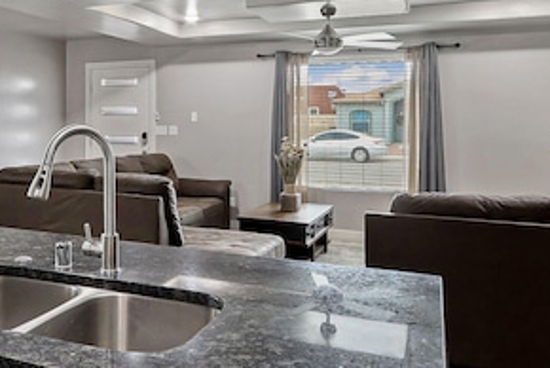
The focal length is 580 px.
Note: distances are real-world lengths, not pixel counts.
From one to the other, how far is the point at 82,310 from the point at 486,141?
5921 millimetres

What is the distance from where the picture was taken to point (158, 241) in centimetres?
392

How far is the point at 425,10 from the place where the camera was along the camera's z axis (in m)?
6.13

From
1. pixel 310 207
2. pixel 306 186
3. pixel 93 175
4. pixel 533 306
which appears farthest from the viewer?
pixel 306 186

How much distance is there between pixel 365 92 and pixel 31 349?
6296mm

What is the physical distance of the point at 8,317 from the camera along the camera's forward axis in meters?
1.62

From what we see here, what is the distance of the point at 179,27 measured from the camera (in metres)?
6.63

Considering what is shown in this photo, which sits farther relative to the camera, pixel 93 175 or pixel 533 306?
pixel 93 175

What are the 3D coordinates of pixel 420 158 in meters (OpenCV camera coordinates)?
(1.51, -0.32, 6.76)

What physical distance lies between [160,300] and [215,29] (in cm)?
564

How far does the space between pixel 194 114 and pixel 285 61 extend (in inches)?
53.5

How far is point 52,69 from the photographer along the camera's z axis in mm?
7346

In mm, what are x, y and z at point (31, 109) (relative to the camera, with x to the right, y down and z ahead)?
(-3126, -942, 6953)

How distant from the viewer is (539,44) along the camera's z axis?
6476 millimetres

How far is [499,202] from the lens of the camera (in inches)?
138

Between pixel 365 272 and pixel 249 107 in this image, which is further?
pixel 249 107

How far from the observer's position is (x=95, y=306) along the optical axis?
151cm

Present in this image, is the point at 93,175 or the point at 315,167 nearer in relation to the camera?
the point at 93,175

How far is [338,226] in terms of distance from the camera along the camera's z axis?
721 cm

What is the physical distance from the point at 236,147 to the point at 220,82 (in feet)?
2.77

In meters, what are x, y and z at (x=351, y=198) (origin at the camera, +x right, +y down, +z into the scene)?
(0.83, 0.13, 7.13)

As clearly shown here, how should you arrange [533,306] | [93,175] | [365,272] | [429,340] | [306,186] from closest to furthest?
1. [429,340]
2. [365,272]
3. [533,306]
4. [93,175]
5. [306,186]

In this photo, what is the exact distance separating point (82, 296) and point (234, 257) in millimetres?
507
